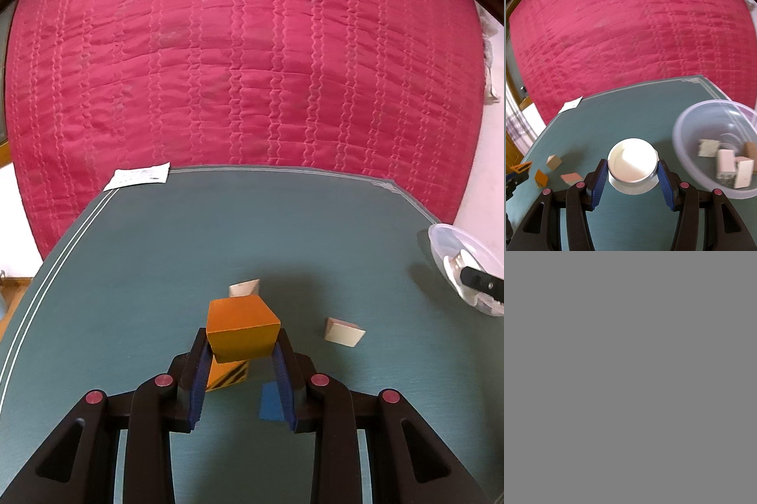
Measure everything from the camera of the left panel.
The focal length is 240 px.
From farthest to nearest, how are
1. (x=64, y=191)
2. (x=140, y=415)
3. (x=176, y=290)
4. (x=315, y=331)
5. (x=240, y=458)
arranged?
(x=64, y=191) → (x=176, y=290) → (x=315, y=331) → (x=240, y=458) → (x=140, y=415)

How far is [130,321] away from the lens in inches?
7.83

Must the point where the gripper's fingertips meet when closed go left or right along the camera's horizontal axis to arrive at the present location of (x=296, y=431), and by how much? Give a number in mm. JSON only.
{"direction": "right", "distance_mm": 19}

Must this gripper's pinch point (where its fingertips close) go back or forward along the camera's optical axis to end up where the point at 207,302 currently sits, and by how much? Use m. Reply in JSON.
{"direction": "forward", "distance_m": 0.100}

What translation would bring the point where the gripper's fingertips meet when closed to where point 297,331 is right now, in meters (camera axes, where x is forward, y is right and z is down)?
(0.077, 0.045, 0.025)

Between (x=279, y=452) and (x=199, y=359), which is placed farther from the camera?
(x=279, y=452)

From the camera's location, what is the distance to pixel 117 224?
0.336 meters

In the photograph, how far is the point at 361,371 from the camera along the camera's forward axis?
0.171m

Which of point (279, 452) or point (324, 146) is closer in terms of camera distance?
point (279, 452)

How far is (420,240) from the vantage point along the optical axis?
35.5 cm

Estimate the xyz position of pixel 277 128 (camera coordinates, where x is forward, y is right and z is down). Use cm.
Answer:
(55.9, 6.7, -32.1)

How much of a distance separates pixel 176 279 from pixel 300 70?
575 millimetres

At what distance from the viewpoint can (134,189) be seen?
1.459 feet

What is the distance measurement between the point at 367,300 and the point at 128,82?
0.673 meters

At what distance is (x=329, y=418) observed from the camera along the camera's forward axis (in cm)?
5.4

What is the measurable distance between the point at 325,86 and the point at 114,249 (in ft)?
1.994

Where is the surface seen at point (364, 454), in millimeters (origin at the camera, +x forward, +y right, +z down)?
(111, 84, 142)

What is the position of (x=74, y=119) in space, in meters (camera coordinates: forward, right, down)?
(0.440, -0.471, -0.375)

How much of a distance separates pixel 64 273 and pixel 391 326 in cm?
39.5

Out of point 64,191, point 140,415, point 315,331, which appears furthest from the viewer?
point 64,191

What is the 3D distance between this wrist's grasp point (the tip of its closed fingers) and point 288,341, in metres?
0.034

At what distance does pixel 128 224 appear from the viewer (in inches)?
13.17

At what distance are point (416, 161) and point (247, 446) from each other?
872mm

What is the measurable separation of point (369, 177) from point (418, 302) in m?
0.481

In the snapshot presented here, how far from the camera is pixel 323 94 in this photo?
50.6cm

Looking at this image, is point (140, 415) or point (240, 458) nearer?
point (140, 415)

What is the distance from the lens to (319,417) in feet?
0.197
